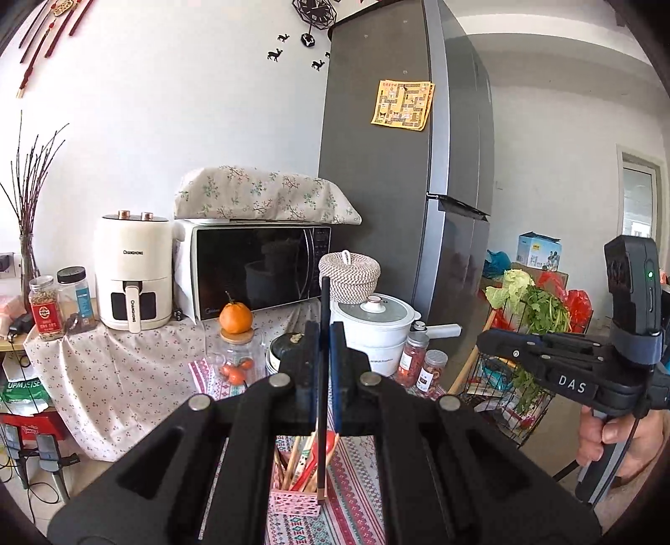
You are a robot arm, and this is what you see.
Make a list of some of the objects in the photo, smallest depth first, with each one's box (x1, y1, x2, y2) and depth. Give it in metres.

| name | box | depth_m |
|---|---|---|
| green leafy vegetable | [486, 269, 534, 314] | 0.492 |
| white air fryer | [95, 210, 172, 333] | 0.501 |
| glass jar | [416, 350, 448, 396] | 0.538 |
| orange fruit | [219, 298, 253, 335] | 0.552 |
| glass jar | [208, 330, 264, 387] | 0.556 |
| white electric pot | [331, 293, 461, 376] | 0.578 |
| glass jar | [395, 332, 430, 387] | 0.584 |
| woven basket | [319, 250, 381, 304] | 0.640 |
| microwave oven | [173, 220, 330, 321] | 0.704 |
| gray refrigerator | [319, 0, 494, 328] | 0.785 |

